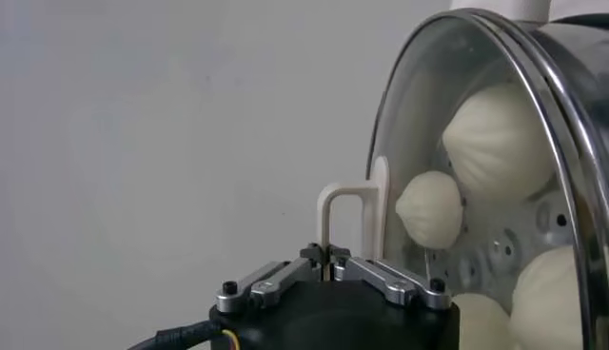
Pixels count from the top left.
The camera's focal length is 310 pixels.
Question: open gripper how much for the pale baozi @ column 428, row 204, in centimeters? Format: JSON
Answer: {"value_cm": 6.2}

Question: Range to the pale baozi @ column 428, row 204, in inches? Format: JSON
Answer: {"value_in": 11.4}

